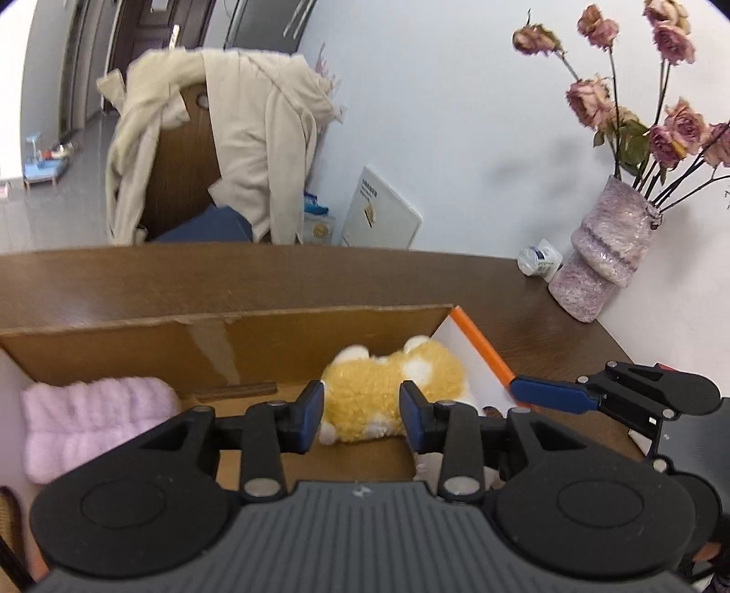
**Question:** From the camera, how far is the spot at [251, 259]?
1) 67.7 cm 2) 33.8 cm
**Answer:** 2

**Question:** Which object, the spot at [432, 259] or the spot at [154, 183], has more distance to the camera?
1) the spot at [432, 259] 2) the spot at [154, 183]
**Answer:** 2

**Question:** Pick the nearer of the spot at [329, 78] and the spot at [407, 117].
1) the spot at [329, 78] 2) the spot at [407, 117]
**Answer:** 2

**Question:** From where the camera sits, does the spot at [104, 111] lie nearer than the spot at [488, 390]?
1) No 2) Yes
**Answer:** 1

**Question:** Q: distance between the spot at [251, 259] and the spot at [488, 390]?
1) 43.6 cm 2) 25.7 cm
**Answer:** 2

